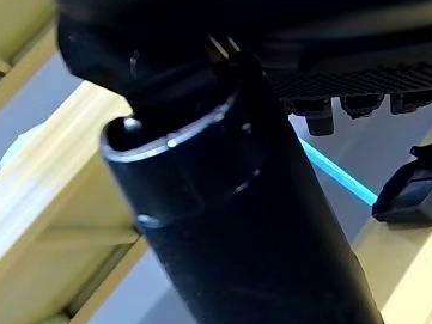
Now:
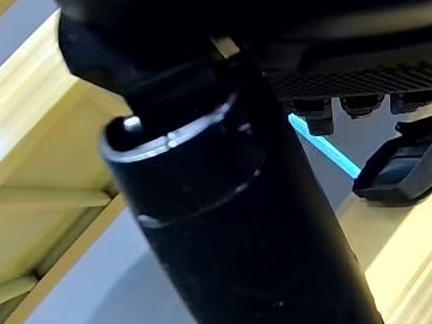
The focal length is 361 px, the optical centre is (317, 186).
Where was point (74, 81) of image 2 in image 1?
hidden
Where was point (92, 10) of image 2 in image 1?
on the gripper
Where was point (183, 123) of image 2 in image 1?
on the gripper
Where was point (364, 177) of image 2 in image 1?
[382, 201]
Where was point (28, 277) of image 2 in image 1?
[61, 316]
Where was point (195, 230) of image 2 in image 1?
on the gripper
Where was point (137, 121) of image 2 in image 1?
on the gripper
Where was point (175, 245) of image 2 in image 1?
on the gripper
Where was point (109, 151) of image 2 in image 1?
on the gripper
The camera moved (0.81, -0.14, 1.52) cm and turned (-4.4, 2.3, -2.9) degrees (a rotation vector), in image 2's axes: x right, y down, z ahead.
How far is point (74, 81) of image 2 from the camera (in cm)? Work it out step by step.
In image 1: hidden, so can't triangulate
Depth ≈ 29.5 cm
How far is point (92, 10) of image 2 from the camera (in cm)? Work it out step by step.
In image 1: it moves with the camera, so can't triangulate
Depth ≈ 5.2 cm
